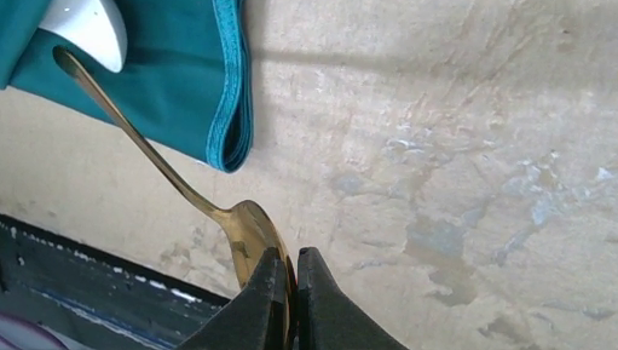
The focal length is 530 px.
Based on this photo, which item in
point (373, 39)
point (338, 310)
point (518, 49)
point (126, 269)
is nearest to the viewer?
point (338, 310)

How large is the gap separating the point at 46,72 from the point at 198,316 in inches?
6.79

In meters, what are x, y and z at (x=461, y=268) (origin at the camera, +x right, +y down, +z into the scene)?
(0.066, 0.040, 0.227)

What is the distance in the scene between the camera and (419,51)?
0.189 meters

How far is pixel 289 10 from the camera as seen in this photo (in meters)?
0.203

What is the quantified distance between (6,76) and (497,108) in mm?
248

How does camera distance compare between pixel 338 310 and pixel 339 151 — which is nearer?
pixel 338 310

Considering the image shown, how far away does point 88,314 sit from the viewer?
0.403 m

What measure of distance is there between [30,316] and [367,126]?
39.7cm

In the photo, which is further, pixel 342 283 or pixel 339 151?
pixel 342 283

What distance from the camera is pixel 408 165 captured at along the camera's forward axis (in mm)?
213

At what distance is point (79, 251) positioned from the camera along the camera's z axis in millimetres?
371

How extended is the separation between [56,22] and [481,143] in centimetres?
19.0

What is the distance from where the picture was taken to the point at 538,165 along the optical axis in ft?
0.620

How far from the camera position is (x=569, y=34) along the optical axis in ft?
0.540

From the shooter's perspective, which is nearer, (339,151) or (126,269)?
(339,151)

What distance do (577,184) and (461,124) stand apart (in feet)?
0.149

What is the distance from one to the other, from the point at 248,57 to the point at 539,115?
113mm

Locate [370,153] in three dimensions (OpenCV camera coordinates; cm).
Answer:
(2.5, -0.9, 21.9)

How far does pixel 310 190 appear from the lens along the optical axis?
24.4 cm

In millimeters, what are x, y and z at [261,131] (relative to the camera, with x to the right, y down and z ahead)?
(-22, -20, 239)

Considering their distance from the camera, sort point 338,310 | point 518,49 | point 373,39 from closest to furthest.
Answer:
point 338,310, point 518,49, point 373,39

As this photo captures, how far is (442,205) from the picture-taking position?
21.5cm
